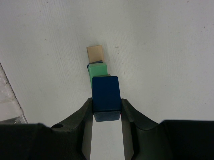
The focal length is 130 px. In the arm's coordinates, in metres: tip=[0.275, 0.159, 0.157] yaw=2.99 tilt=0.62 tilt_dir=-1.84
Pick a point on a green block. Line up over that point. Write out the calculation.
Green block: pixel (97, 70)
Where the gripper would land: (108, 97)
Error right in the picture ≈ -0.012 m
Error up in the picture ≈ 0.019 m
Picture right, in the arm's axes = (cos(yaw), sin(yaw)) = (cos(2.99), sin(2.99)) = (-0.989, 0.151)
Picture up, in the arm's axes = (-sin(yaw), cos(yaw)) = (-0.151, -0.989)
Move = error right * picture right + error up * picture up = -0.012 * (-0.989, 0.151) + 0.019 * (-0.151, -0.989) = (0.009, -0.021) m
Goal = tip + move = (0.275, 0.159) + (0.009, -0.021) = (0.284, 0.138) m
Length of the move = sqrt(0.009^2 + (-0.021)^2) = 0.023 m
Lined up to begin with (within 0.02 m)? 0.023 >= 0.02, so no
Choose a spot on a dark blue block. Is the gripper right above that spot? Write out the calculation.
Dark blue block: pixel (105, 93)
Where the gripper would land: (108, 97)
Error right in the picture ≈ -0.003 m
Error up in the picture ≈ 0.008 m
Picture right, in the arm's axes = (cos(yaw), sin(yaw)) = (cos(2.99), sin(2.99)) = (-0.989, 0.151)
Picture up, in the arm's axes = (-sin(yaw), cos(yaw)) = (-0.151, -0.989)
Move = error right * picture right + error up * picture up = -0.003 * (-0.989, 0.151) + 0.008 * (-0.151, -0.989) = (0.002, -0.008) m
Goal = tip + move = (0.275, 0.159) + (0.002, -0.008) = (0.277, 0.151) m
Length of the move = sqrt(0.002^2 + (-0.008)^2) = 0.008 m
Lined up (within 0.02 m)? 0.008 < 0.02, so yes
